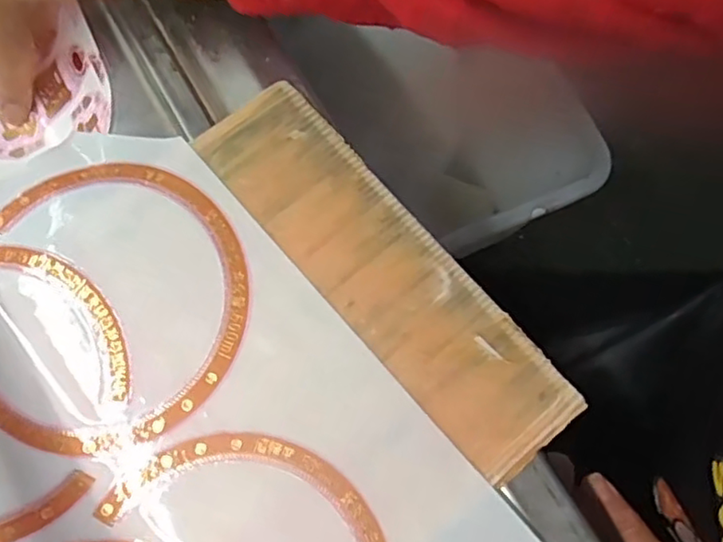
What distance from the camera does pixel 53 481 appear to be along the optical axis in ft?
0.879

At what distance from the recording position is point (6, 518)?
252 mm

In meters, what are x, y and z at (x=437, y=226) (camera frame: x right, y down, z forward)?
(0.128, -0.075, 1.071)

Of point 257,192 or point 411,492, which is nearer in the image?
point 411,492

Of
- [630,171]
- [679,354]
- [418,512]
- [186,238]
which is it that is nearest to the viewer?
[418,512]

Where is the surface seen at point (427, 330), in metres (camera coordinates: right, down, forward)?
(0.031, 0.028, 0.301)

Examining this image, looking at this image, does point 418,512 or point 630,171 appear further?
point 630,171

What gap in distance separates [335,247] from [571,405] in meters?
0.132

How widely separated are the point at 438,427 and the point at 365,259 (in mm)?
86

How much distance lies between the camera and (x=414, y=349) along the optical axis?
298 millimetres

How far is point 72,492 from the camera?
27.0 cm

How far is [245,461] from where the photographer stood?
280 millimetres

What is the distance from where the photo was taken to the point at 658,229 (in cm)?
102.4

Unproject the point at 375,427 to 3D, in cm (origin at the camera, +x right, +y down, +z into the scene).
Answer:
(0.6, 7.1, 28.8)

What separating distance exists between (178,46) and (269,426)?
0.702ft

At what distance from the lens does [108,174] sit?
315mm

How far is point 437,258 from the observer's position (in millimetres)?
313

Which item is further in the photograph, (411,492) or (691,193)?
(691,193)

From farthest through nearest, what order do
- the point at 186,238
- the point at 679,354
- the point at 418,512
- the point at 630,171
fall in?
the point at 630,171 → the point at 679,354 → the point at 186,238 → the point at 418,512

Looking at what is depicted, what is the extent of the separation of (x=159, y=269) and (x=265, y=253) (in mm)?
54

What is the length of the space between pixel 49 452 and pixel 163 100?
0.606 ft

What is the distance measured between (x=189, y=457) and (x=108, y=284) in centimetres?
9.2

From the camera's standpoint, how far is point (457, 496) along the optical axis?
27.9 cm
